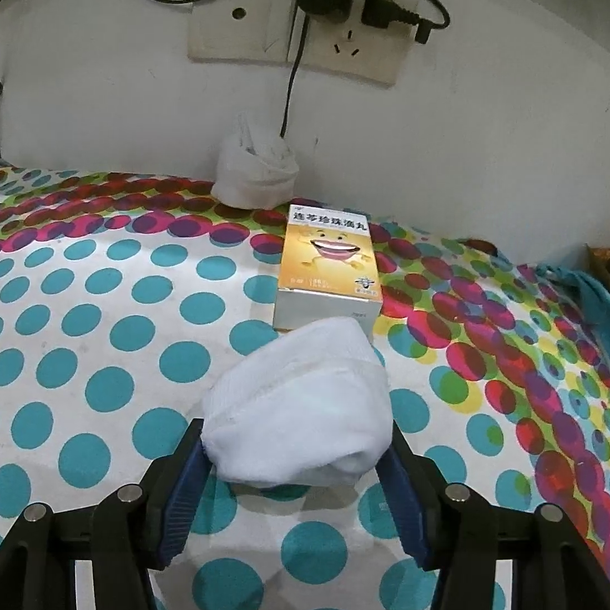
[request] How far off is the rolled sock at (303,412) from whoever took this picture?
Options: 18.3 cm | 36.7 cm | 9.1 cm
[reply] 9.1 cm
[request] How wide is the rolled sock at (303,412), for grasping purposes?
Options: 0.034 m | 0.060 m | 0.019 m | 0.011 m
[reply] 0.060 m
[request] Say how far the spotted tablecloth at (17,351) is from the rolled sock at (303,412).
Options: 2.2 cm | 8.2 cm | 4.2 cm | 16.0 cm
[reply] 16.0 cm
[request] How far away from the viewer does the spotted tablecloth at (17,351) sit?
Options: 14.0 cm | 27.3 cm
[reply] 14.0 cm
